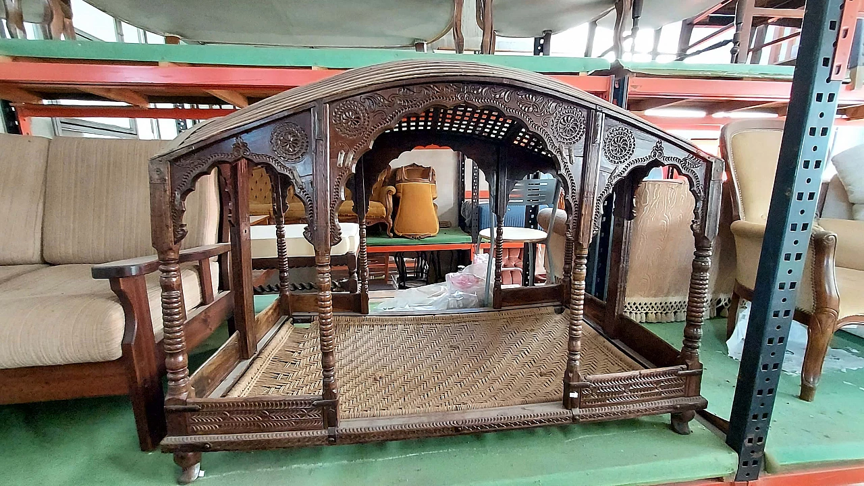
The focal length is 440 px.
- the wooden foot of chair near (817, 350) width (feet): 0.2
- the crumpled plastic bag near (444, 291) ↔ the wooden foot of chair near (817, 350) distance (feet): 4.2
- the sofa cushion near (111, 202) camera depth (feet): 4.6
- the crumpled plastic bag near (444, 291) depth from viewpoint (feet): 6.5
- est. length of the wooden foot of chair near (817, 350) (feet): 0.8
